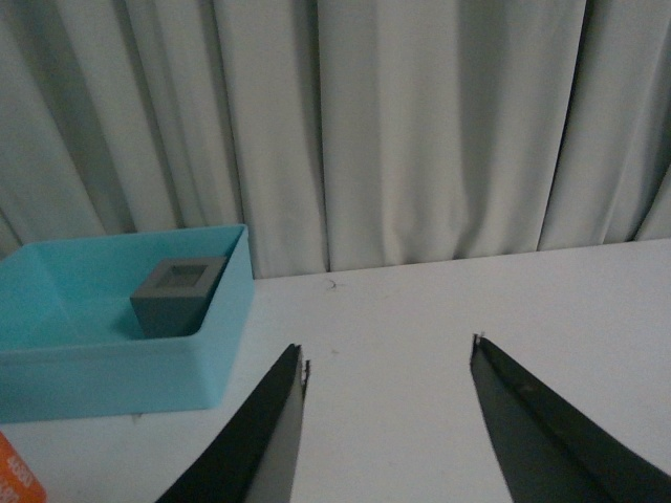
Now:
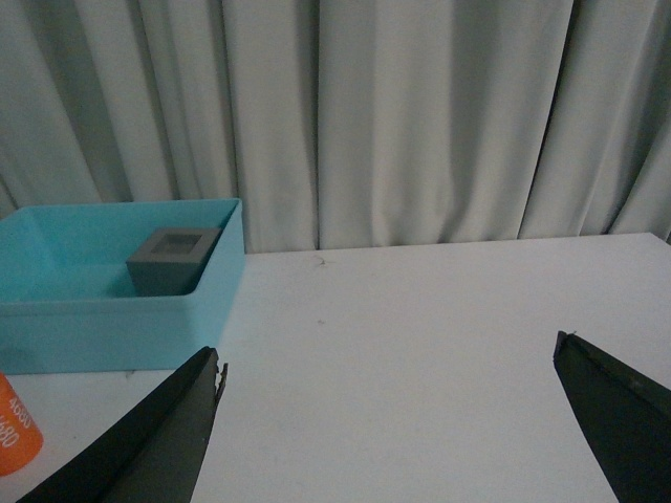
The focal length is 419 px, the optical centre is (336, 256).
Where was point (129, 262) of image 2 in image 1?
[133, 298]
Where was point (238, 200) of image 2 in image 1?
[243, 226]
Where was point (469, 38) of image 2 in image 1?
[476, 46]
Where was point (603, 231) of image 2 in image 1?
[628, 238]
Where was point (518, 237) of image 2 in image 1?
[538, 249]
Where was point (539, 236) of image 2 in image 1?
[560, 246]
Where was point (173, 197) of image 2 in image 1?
[176, 222]
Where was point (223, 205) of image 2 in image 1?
[228, 232]
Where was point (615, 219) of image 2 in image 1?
[641, 225]
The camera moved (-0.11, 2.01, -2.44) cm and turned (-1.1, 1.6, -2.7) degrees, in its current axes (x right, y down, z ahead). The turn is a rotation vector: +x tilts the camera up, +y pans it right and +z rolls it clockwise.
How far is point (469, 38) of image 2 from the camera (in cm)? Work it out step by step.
Same point in image 1: (476, 46)
Lens distortion: small
With the camera's turn undone = (476, 46) rotated by (1.1, -1.6, 2.7) degrees = (474, 44)
Parallax in y = 44 − 38 = 6 px, too small to triangulate
Depth by eye ≈ 50.3 cm
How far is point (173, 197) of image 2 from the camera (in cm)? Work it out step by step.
Same point in image 1: (176, 222)
Lens distortion: small
With the camera's turn undone = (176, 222) rotated by (1.1, -1.6, 2.7) degrees = (164, 206)
Parallax in x = 164 − 173 = -9 px, too small to triangulate
Depth by eye ≈ 60.6 cm
